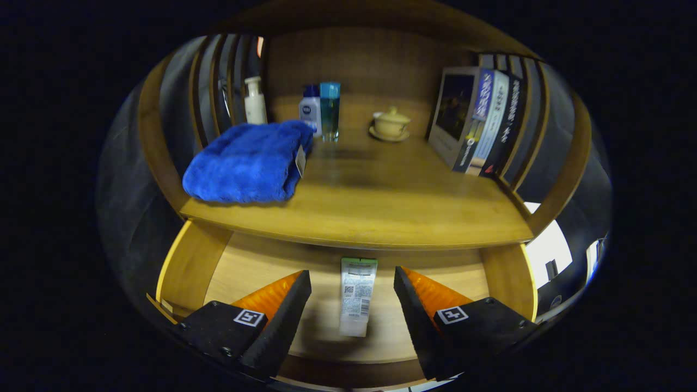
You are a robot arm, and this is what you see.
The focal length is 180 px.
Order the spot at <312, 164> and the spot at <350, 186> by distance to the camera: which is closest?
the spot at <350, 186>
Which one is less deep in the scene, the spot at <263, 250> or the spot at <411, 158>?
the spot at <263, 250>
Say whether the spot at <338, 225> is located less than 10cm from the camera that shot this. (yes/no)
no
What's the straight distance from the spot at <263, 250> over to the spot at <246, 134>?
about 24.5cm
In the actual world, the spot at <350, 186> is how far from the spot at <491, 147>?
about 28.4cm
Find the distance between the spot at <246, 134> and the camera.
about 25.6cm
